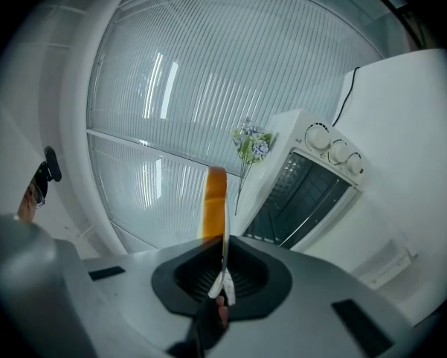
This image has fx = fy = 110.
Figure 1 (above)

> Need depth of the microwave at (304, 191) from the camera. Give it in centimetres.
~36.3 cm
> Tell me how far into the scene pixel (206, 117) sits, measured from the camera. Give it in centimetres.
~41.9 cm
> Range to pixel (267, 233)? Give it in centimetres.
~38.2 cm
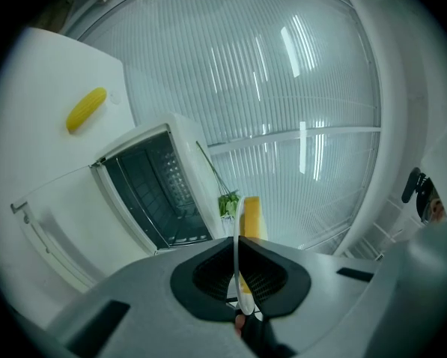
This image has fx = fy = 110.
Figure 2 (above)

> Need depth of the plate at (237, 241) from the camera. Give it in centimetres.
~9.5 cm
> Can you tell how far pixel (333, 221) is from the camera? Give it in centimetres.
~68.8 cm
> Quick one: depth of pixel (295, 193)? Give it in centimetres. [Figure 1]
~41.1 cm
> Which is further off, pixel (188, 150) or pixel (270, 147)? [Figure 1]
pixel (188, 150)
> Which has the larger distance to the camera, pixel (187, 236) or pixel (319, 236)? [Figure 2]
pixel (319, 236)
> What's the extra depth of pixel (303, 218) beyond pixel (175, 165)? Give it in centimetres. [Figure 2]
~19.8 cm
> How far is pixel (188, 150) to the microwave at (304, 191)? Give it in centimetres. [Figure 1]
~50.1 cm
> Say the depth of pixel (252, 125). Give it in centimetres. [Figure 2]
~40.4 cm
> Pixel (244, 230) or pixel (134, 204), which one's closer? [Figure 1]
pixel (244, 230)
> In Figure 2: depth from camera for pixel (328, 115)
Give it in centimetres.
~36.5 cm
